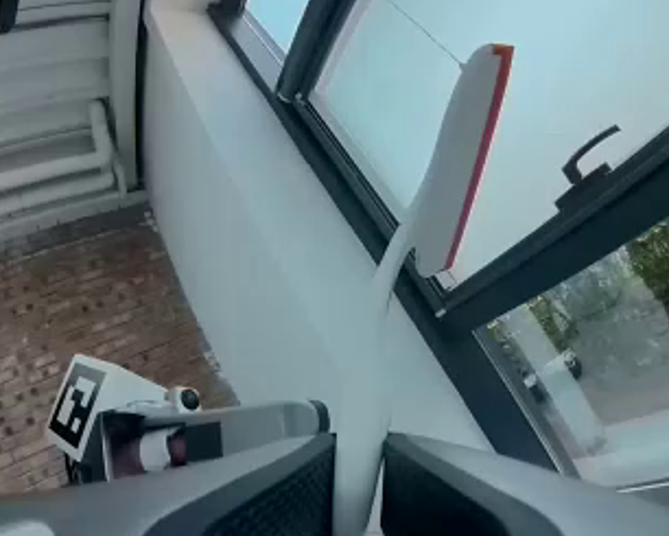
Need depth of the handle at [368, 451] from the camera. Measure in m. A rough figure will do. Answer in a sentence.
The camera is separated from the handle at [368, 451] by 0.10 m.
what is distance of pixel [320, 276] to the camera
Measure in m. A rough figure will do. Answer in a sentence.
Measured from the camera, pixel [320, 276] is 0.74 m away.
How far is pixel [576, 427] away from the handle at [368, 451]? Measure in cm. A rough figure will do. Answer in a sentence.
The real-world distance between pixel [576, 427] and the handle at [368, 451] is approximately 93 cm.
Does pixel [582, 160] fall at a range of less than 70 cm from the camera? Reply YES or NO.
YES.
